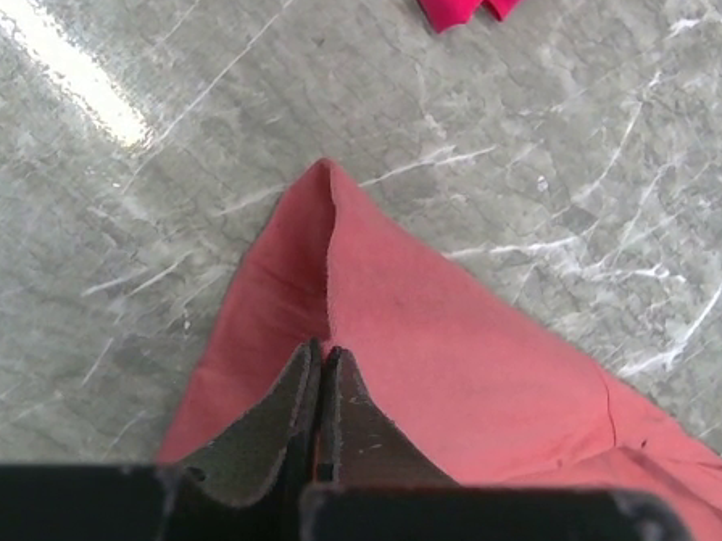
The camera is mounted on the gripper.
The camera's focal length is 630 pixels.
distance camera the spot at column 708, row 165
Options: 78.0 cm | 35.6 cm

35.6 cm

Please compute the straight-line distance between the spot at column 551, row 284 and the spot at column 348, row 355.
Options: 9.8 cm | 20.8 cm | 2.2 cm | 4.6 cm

20.8 cm

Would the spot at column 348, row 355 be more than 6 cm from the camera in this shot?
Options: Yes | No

Yes

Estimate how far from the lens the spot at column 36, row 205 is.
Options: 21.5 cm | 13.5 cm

21.5 cm

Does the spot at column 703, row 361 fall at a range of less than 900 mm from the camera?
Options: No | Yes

Yes

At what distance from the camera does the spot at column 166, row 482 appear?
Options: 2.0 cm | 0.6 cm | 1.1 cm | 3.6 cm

3.6 cm

